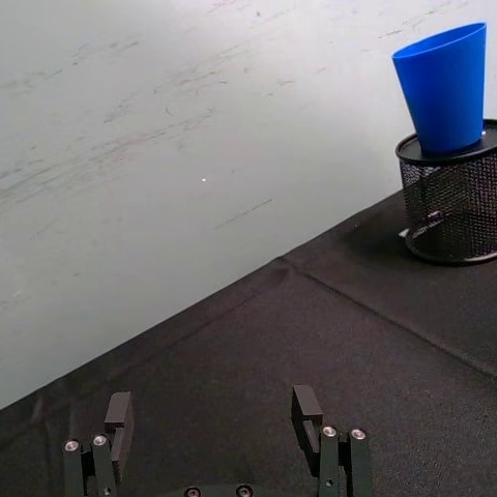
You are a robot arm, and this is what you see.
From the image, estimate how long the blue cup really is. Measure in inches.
3.8
